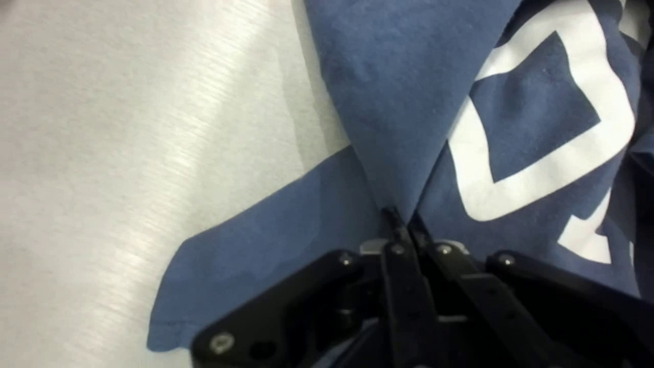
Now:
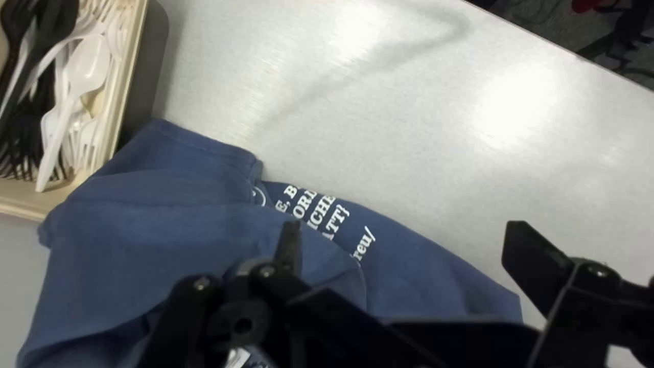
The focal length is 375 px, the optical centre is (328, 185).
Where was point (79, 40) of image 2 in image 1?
out of view
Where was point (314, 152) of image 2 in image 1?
out of view
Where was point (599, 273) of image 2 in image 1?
on the gripper
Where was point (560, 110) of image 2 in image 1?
out of view
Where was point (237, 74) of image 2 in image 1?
out of view
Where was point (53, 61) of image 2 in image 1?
out of view
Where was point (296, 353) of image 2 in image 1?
on the gripper
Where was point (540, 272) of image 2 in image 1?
on the gripper
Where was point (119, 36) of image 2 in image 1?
out of view
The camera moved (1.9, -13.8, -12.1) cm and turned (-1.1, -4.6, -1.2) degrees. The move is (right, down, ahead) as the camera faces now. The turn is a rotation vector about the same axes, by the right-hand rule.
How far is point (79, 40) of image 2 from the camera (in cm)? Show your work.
Same point in image 1: out of view, so can't triangulate
Estimated depth ≈ 32.5 cm
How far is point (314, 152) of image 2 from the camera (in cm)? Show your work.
Same point in image 1: out of view, so can't triangulate
Estimated depth ≈ 33.2 cm
